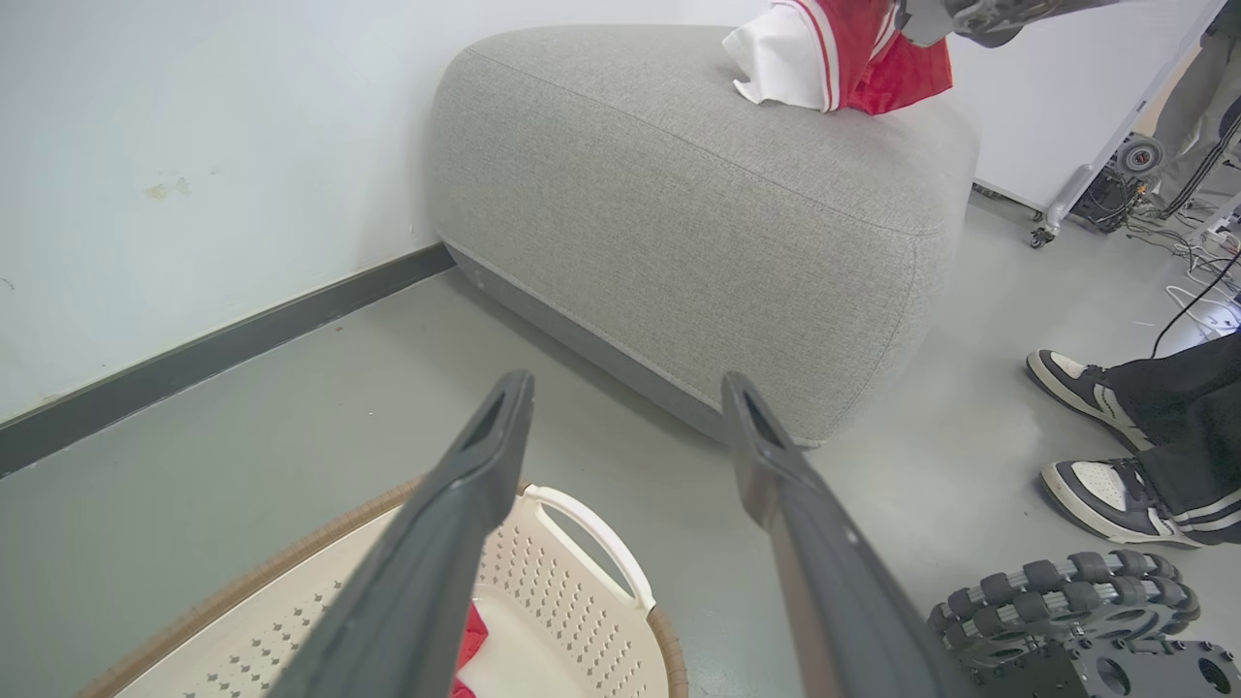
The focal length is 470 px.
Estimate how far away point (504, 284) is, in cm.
54.5
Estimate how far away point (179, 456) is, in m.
0.415
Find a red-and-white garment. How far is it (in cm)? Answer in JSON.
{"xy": [853, 68], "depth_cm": 40.8}
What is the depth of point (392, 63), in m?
0.473
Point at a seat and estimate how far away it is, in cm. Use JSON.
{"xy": [679, 195], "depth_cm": 38.1}
